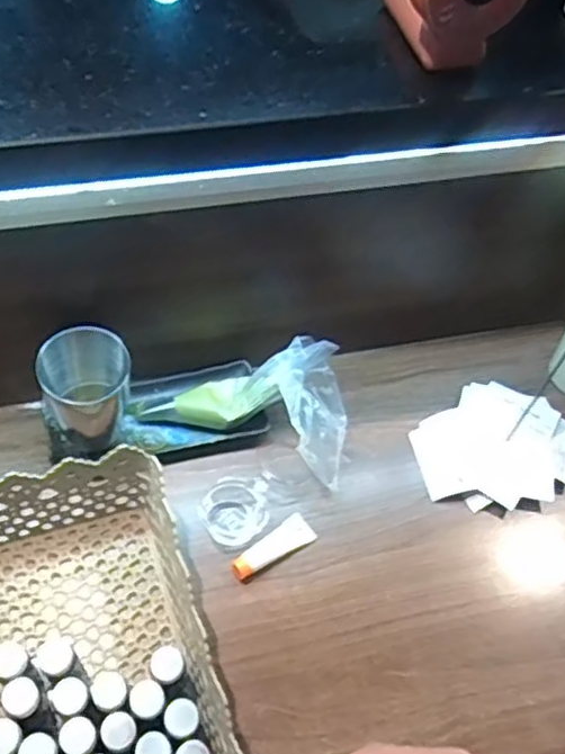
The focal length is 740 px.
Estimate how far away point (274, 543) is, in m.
0.67
